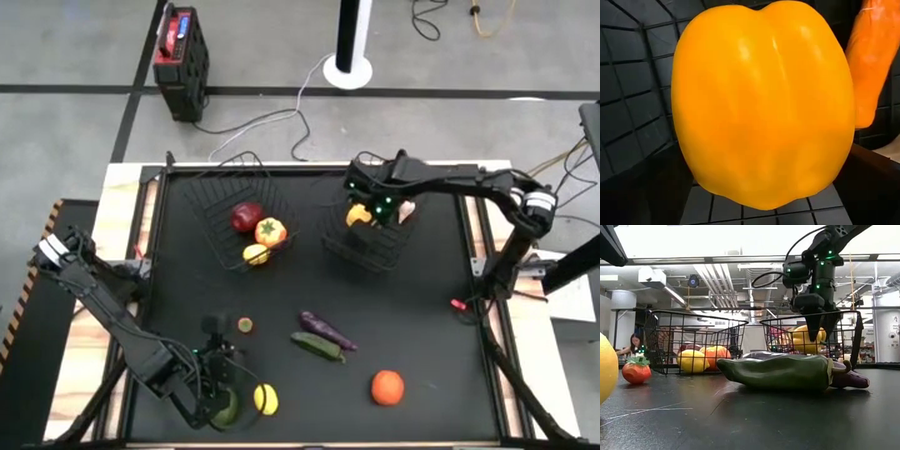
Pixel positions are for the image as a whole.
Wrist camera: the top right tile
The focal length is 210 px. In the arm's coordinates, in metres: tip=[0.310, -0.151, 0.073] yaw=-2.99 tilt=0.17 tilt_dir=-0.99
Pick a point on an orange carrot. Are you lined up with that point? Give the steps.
Orange carrot: pixel (875, 51)
Going straight down, the gripper lands at: (766, 146)
Offset right in the image ≈ 0.071 m
Offset up in the image ≈ 0.053 m
Image right, in the arm's axes = (cos(yaw), sin(yaw)) = (cos(-2.99), sin(-2.99)) = (-0.989, -0.151)
Image up, in the arm's axes = (-sin(yaw), cos(yaw)) = (0.151, -0.989)
Move = offset right * image right + offset up * image up = 0.071 * (-0.989, -0.151) + 0.053 * (0.151, -0.989) = (-0.062, -0.063) m
New position = tip + move = (0.310, -0.151) + (-0.062, -0.063) = (0.248, -0.214) m
Distance to move = sqrt((-0.062)^2 + (-0.063)^2) = 0.088 m
Lined up (within 0.02 m)? 0.088 >= 0.02, so no
